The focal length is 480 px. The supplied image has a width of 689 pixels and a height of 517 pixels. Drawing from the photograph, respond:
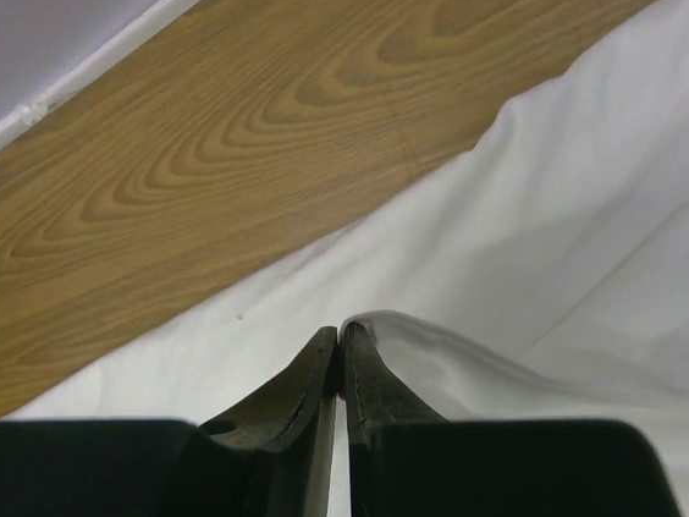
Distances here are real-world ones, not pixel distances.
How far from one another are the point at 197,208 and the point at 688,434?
0.229 metres

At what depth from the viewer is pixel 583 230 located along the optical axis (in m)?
0.162

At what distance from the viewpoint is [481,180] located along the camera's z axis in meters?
0.174

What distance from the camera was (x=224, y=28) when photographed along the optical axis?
0.218m

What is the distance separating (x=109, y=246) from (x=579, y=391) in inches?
10.38

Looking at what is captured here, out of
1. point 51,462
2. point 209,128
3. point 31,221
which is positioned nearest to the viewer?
point 51,462

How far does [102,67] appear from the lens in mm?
262

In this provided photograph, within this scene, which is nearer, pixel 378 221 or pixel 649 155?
pixel 649 155

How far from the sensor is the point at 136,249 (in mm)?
281

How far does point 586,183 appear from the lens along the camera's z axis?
15.9cm

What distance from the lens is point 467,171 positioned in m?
0.176

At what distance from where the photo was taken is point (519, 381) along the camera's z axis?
18.0 cm

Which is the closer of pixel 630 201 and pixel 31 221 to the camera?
pixel 630 201

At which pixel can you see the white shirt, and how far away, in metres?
(552, 257), 0.169 metres

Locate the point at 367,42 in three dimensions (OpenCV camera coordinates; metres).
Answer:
(0.009, -0.083, 0.187)

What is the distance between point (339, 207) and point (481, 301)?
0.234 feet

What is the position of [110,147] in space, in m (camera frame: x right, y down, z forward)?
(-0.131, -0.062, 0.274)

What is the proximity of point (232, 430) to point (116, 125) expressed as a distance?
0.803 ft
